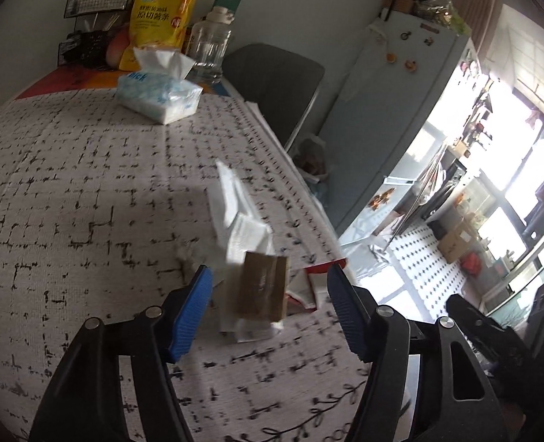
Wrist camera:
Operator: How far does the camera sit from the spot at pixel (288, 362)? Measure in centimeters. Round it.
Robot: 15 centimeters from the camera.
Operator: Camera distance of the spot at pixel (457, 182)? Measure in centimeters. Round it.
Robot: Somewhere near 150 centimeters.
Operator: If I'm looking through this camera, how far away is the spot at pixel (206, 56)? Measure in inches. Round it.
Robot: About 18 inches.
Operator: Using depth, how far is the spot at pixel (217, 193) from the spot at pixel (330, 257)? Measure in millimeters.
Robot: My estimate is 143 millimeters.
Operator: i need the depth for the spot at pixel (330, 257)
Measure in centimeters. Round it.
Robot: Estimated at 24 centimeters.
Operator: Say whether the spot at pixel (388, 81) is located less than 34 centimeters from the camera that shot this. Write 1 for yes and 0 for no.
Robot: 0
